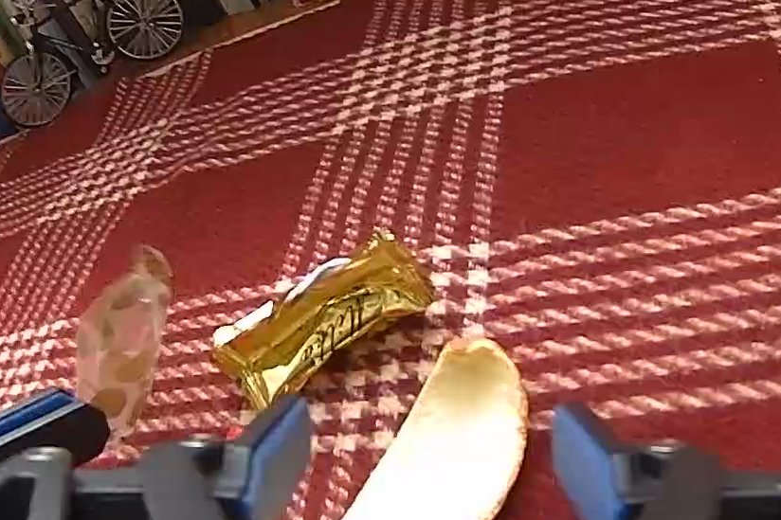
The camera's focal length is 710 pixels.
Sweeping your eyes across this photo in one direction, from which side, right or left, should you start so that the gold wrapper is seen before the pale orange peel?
left
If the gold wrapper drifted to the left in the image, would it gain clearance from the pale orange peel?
yes
